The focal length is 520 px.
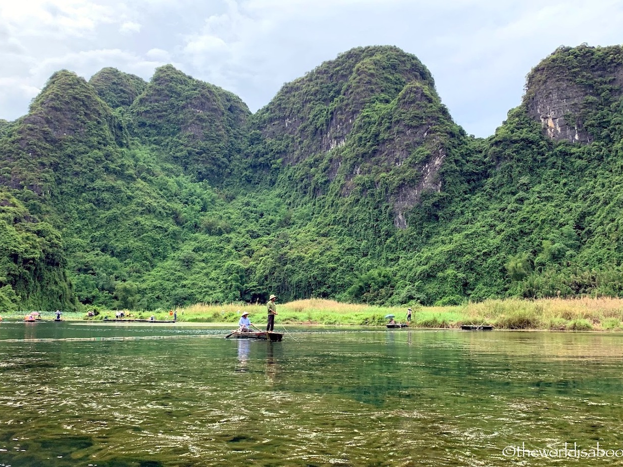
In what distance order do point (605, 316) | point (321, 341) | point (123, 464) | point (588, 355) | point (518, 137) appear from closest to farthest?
point (123, 464) → point (588, 355) → point (321, 341) → point (605, 316) → point (518, 137)

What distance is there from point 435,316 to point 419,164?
139 feet

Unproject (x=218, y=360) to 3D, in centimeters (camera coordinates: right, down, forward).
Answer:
(-226, 309, 1267)

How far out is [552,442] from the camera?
17.5ft

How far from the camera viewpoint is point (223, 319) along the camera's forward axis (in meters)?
41.0

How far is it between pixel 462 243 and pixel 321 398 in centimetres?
5745

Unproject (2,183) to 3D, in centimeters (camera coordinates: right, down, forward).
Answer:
(-4307, -701, 7288)

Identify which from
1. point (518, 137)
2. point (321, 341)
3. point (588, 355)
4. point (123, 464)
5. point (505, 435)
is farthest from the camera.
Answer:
point (518, 137)

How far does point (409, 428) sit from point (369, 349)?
10.2 meters

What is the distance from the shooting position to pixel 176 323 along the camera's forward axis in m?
37.3

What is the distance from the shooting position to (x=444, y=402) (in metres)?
7.30

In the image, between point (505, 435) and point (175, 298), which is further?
point (175, 298)

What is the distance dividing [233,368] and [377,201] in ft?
222

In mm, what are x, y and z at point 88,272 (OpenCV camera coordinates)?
(-30612, 5379, 71665)

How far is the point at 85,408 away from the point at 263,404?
2326 mm

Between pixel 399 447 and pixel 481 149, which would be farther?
pixel 481 149

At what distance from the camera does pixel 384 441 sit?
5.32 m

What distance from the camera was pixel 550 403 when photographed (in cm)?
726

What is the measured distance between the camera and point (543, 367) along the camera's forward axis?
11206 mm

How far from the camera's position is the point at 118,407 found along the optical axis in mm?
6914

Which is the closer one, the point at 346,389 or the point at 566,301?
the point at 346,389

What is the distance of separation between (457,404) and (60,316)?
45.0 meters

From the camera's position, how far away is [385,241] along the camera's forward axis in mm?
73612
